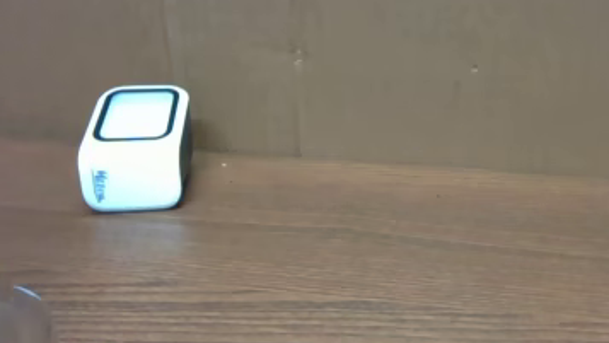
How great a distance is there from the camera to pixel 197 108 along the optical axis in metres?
0.67

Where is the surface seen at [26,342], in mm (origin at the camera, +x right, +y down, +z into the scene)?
(-98, 61, 213)

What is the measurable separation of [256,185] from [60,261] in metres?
0.20

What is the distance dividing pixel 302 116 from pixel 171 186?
174 mm

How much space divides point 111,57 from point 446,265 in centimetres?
45.5

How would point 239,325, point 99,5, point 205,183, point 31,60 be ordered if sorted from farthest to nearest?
point 31,60
point 99,5
point 205,183
point 239,325

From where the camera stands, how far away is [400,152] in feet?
2.06

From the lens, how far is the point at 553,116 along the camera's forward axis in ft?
1.85

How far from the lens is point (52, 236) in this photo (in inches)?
20.39

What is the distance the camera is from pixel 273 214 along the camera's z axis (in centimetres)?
53.6

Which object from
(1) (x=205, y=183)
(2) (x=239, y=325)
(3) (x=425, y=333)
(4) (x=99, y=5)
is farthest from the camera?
(4) (x=99, y=5)

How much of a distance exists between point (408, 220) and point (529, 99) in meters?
0.20

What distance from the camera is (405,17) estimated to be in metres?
0.56

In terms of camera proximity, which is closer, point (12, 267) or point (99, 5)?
point (12, 267)

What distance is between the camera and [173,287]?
43.6 cm

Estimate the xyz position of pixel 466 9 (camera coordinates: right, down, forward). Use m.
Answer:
(0.164, -0.165, 0.544)

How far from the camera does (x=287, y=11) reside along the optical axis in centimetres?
59.6

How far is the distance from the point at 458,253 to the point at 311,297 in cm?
13.3

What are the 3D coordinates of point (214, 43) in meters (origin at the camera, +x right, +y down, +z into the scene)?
(-0.096, -0.141, 0.633)

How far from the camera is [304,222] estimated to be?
0.52 metres

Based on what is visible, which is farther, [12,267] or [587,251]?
[12,267]

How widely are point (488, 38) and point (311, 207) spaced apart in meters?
0.25

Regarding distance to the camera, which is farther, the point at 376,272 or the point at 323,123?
the point at 323,123
